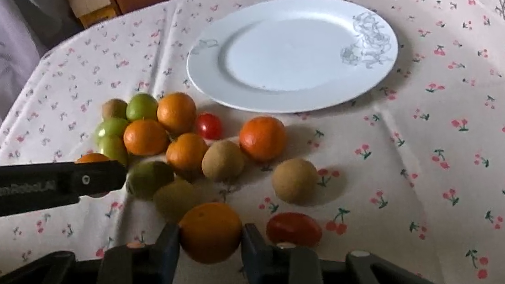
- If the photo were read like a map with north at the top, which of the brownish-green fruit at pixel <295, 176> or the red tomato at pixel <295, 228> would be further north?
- the brownish-green fruit
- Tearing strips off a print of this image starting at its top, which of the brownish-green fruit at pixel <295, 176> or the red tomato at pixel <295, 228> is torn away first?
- the brownish-green fruit
